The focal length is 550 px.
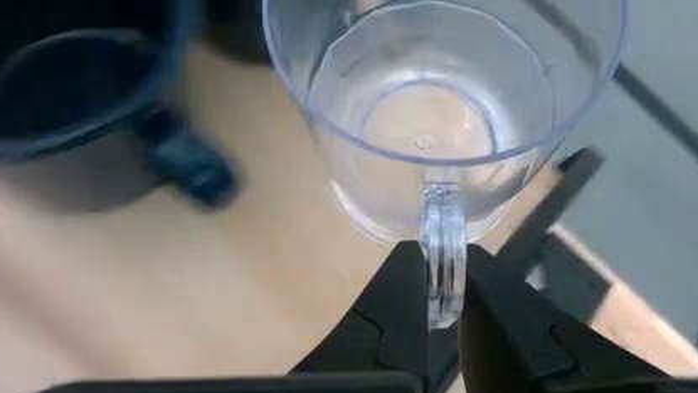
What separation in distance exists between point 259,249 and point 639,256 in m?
1.401

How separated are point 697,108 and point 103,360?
173.0 cm

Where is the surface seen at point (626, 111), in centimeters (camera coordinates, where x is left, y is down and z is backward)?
(-80.2, -24.5, -150.3)

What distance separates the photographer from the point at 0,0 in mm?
222

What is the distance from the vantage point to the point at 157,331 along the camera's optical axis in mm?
230

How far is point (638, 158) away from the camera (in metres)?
1.463

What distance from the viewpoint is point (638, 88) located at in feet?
5.029

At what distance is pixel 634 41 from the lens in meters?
1.579

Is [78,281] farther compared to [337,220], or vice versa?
[78,281]

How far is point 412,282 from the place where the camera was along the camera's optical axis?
0.086m

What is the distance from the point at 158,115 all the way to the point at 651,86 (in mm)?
1693

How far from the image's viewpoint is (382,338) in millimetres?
68

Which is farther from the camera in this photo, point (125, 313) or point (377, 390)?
point (125, 313)

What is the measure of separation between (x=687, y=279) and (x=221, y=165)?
1539 millimetres

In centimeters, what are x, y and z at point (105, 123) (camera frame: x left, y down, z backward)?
(6.8, -2.1, -16.1)

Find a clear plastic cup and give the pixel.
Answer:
(443,51)

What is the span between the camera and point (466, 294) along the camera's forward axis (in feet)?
0.302

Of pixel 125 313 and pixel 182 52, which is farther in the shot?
pixel 125 313
